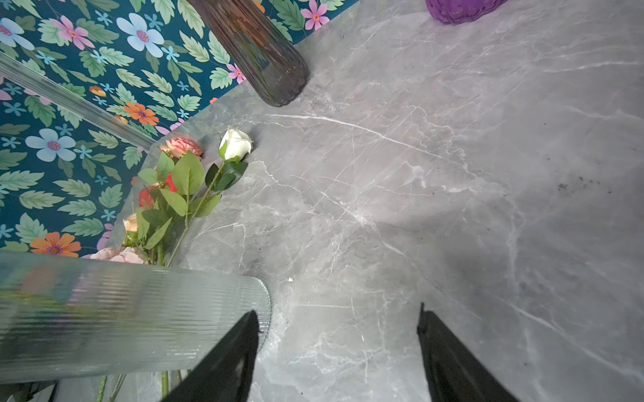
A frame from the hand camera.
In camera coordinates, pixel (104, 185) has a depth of 68.9 centimetres.
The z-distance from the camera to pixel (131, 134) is 75.5 centimetres.
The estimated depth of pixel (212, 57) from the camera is 56.2 centimetres.
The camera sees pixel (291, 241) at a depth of 27.5 centimetres.
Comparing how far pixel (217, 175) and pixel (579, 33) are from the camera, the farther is pixel (217, 175).
